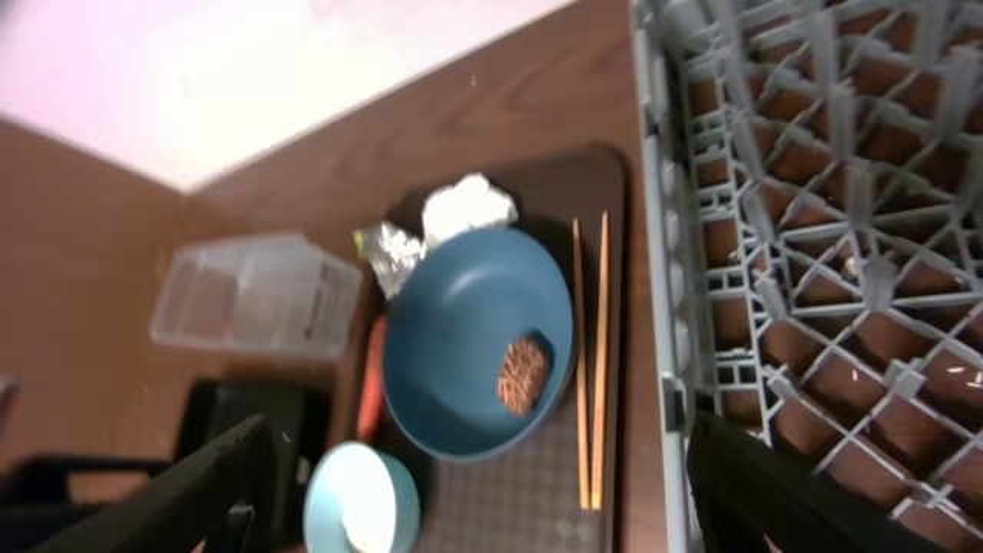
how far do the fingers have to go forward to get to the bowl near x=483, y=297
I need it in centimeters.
Approximately 37 cm.
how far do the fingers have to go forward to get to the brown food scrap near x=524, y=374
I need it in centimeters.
Approximately 27 cm.
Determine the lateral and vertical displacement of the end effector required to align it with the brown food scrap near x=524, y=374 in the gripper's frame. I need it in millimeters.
Move 29 mm right and 177 mm down.
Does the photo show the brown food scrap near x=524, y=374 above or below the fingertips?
The brown food scrap near x=524, y=374 appears above the fingertips in the photo.
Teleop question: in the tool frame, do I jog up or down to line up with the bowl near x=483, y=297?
You'd move down.
